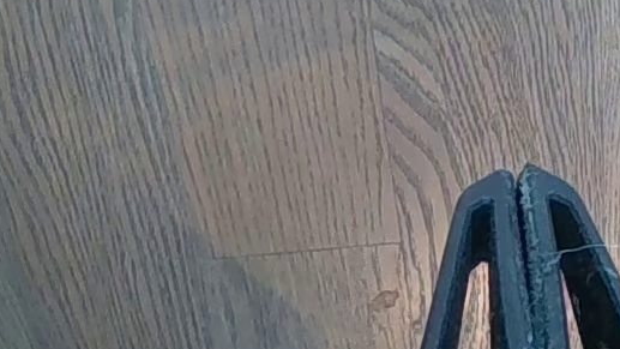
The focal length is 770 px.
Operator: How far from the camera would you say point (293, 101) is (centimeters)?
Robot: It's roughly 45.4 centimeters from the lens.
Operator: Ranking point (32, 299) and point (292, 125) by distance from the camera, which comes out farther?
Robot: Point (32, 299) is the farther one.
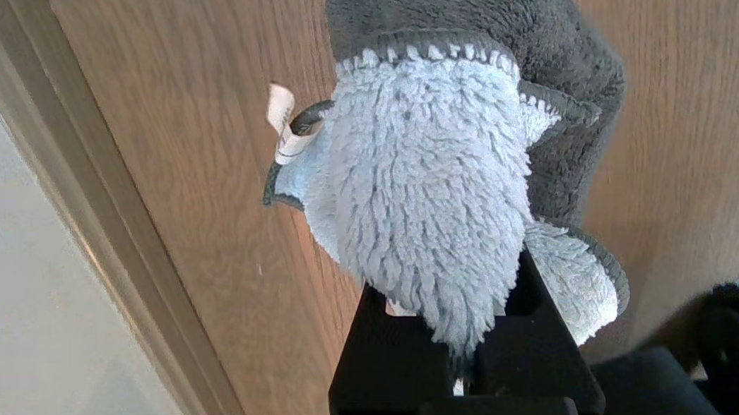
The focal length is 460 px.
Operator: How far from the camera would you say point (196, 176) is (centimeters)?
Robot: It's roughly 42.5 centimeters from the lens.
Operator: Ranking point (624, 363) and point (1, 94) by distance from the camera, which comes out farther?
Robot: Point (624, 363) is the farther one.
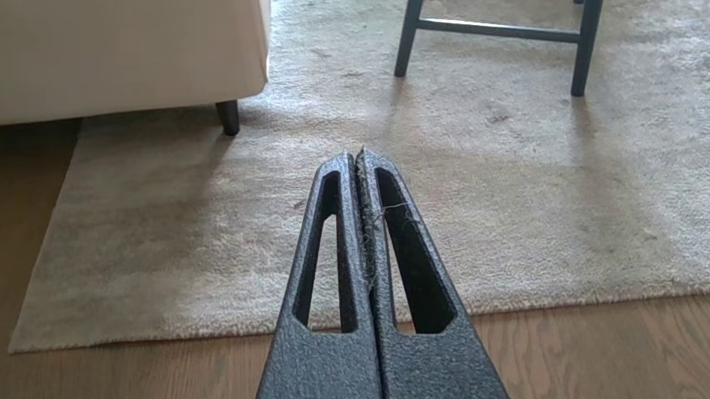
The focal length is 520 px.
Operator: How far from the camera would you say point (619, 300) is (centimeters)?
Robot: It's roughly 82.3 centimeters from the lens.
Operator: Ranking point (705, 338) and point (692, 169) by distance from the camera, which comes out farther?
Robot: Point (692, 169) is the farther one.
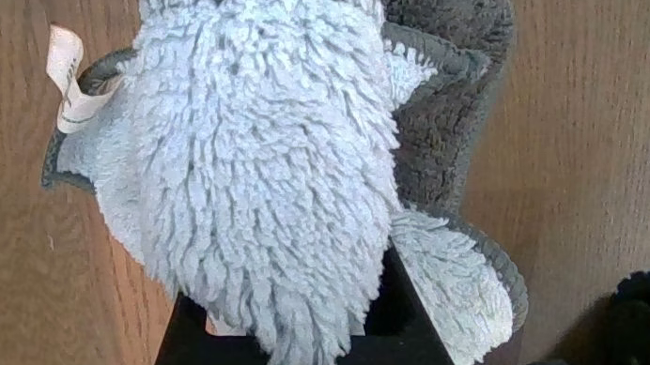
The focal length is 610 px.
Operator: How far from the camera would you say point (592, 74) is (centimeters)?
Robot: It's roughly 49.3 centimeters from the lens.
Operator: Ranking point (31, 20) and point (516, 163) by distance from the camera, which comes out farther?
Robot: Point (516, 163) is the farther one.
